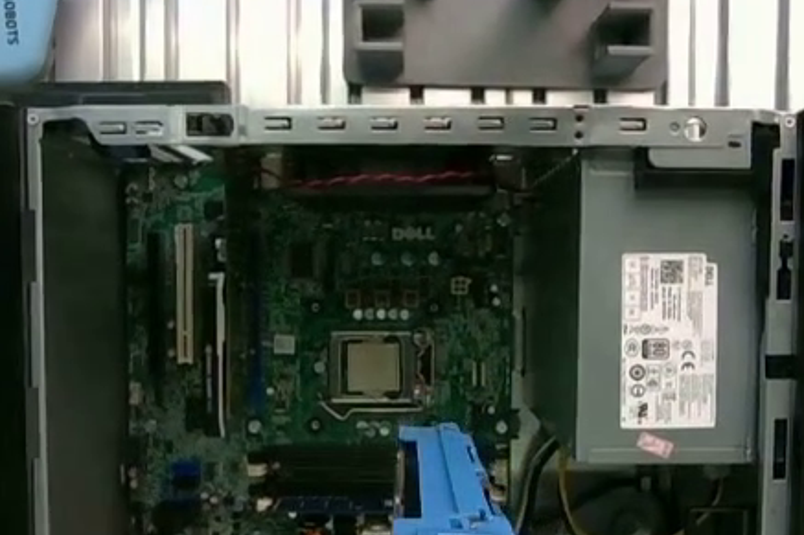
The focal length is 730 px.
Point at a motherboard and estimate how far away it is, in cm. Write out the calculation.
Pixel: (308, 322)
Edges: (129, 354), (512, 354)
Apparent size = 512 - 129 = 383 px
True size ≈ 24.2 cm
Distance from the camera = focal length × true size / apparent size = 730 × 24.2 / 383 = 46.1 cm
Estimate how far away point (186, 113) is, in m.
0.300
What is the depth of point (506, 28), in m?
0.462
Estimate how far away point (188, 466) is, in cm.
45.8
